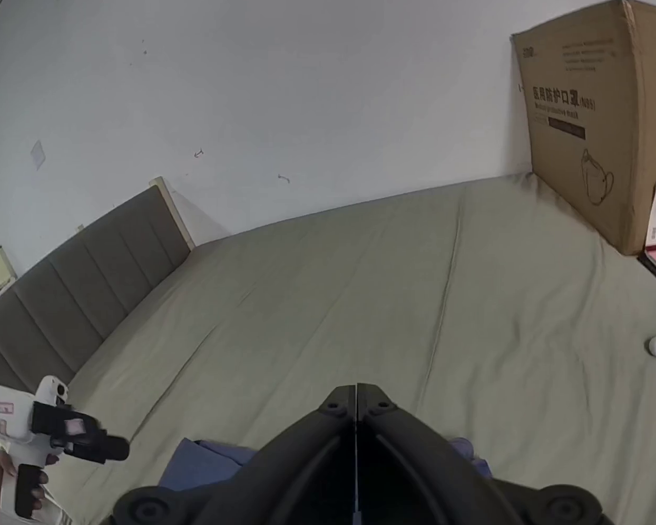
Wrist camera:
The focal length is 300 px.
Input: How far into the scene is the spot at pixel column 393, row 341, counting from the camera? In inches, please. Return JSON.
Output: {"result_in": 18.0}
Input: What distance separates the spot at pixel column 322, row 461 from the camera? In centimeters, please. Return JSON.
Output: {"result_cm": 6.4}
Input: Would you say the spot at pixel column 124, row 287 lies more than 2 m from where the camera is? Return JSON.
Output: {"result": false}
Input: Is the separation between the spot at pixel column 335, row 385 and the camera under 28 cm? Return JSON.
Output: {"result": false}
